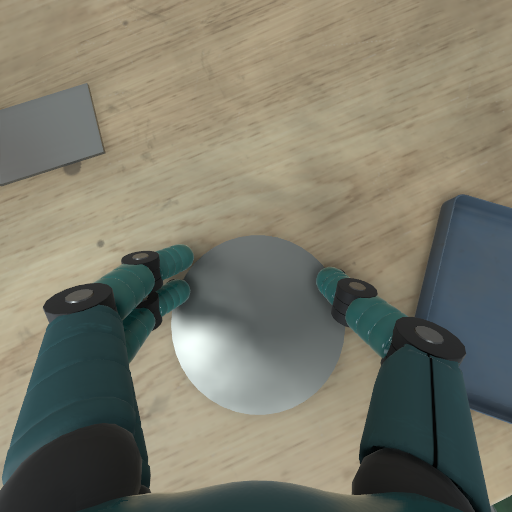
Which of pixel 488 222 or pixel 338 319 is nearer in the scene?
pixel 338 319

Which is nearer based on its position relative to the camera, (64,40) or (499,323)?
(499,323)

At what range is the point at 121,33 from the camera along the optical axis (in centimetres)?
16.7

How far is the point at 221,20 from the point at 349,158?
152 millimetres

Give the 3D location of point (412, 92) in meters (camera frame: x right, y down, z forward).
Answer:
(0.114, -0.119, 0.152)

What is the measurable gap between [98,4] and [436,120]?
0.281 metres

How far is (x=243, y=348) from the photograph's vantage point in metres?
0.130

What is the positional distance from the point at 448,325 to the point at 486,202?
79mm

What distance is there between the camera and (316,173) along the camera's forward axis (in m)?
0.146

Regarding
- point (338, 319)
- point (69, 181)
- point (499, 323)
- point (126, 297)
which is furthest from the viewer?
point (69, 181)

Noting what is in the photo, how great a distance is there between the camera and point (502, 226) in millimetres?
137

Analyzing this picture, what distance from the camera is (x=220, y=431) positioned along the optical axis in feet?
0.414

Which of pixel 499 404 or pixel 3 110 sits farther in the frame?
pixel 3 110

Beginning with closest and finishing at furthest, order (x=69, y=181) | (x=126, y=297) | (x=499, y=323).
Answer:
(x=126, y=297), (x=499, y=323), (x=69, y=181)

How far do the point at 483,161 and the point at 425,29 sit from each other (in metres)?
0.112

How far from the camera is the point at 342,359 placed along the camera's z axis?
0.425 feet

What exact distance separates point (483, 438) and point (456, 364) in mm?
117

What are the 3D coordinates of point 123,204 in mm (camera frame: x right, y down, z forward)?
(-93, -36, 147)

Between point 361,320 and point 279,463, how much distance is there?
0.105 metres

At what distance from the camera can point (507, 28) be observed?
6.19 inches

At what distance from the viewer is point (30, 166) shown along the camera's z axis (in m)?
0.151

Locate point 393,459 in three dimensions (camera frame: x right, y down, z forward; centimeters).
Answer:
(2.8, 4.1, 4.2)

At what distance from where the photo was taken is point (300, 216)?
0.142 m
